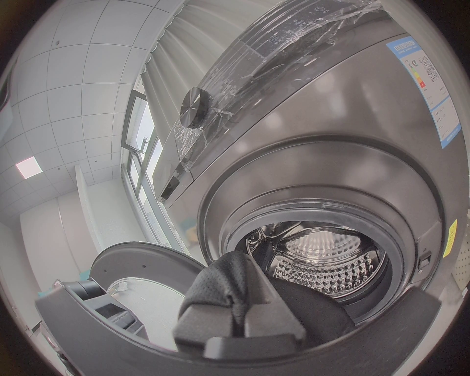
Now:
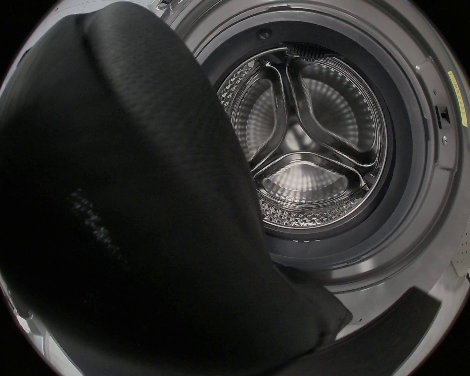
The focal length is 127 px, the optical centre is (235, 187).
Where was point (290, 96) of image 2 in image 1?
hidden
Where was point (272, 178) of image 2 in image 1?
[294, 242]
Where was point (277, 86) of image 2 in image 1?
hidden
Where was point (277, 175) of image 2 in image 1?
[299, 240]
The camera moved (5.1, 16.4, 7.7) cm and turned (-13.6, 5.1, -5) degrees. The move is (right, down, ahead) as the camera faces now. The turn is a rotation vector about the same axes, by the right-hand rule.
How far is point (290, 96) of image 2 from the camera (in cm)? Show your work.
Match in image 1: hidden, so can't triangulate
Depth by eye ≈ 31.3 cm
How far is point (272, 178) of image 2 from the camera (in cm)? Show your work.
Match in image 1: (294, 242)
Lens distortion: too large to triangulate
Depth by eye ≈ 46.8 cm
